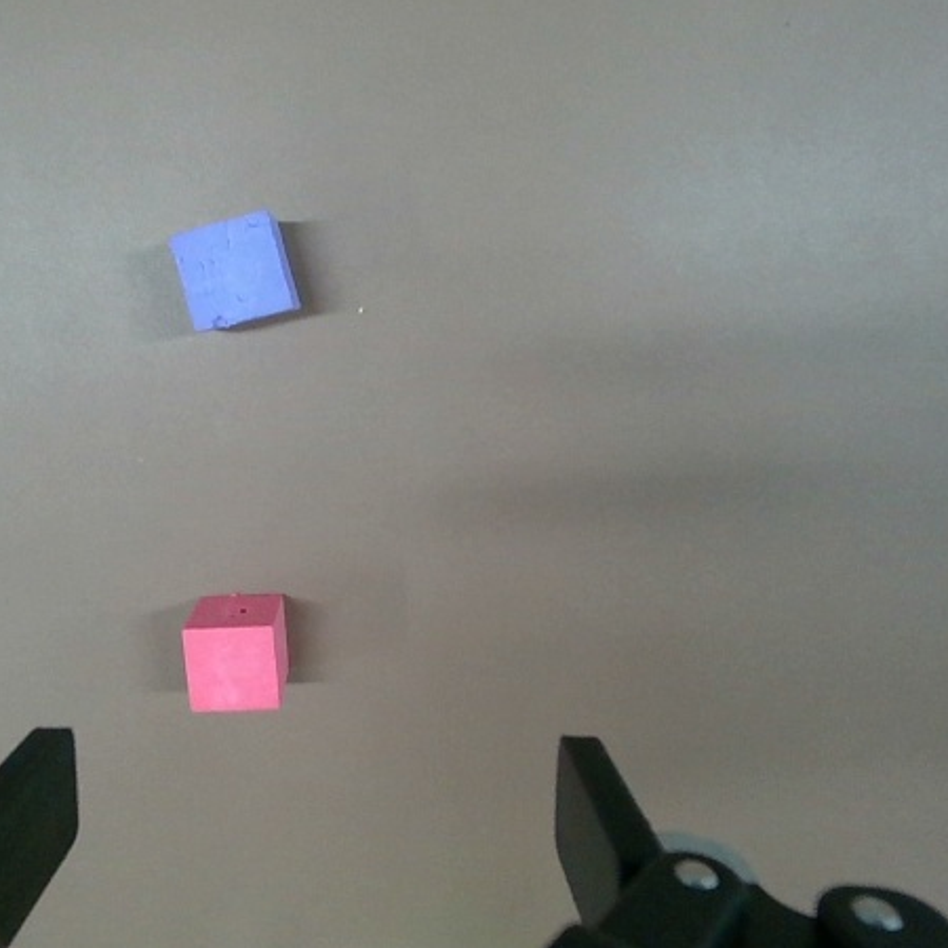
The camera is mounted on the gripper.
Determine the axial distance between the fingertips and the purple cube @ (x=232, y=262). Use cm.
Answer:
33.6 cm
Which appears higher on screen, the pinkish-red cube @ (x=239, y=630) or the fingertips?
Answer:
the pinkish-red cube @ (x=239, y=630)
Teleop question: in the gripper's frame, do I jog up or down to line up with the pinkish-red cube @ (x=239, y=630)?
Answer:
down
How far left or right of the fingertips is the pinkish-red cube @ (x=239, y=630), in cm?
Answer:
7.5 cm to the left
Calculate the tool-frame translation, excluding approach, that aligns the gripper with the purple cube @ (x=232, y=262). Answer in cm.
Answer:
7.1 cm to the left, 15.8 cm up
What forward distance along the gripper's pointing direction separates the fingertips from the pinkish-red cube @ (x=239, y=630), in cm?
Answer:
36.1 cm
